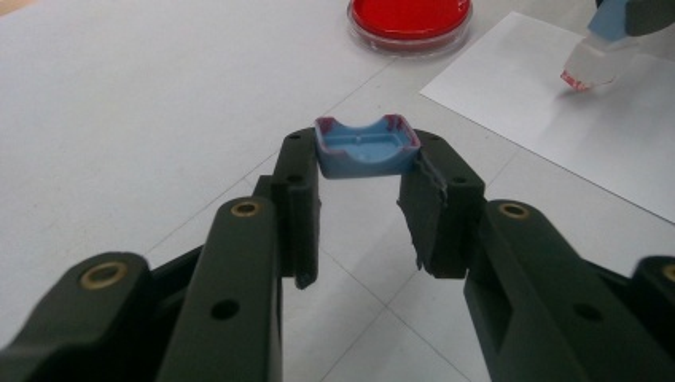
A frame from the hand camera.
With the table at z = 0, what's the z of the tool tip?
1.9in
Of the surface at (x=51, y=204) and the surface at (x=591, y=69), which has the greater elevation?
the surface at (x=591, y=69)
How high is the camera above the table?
5.3in
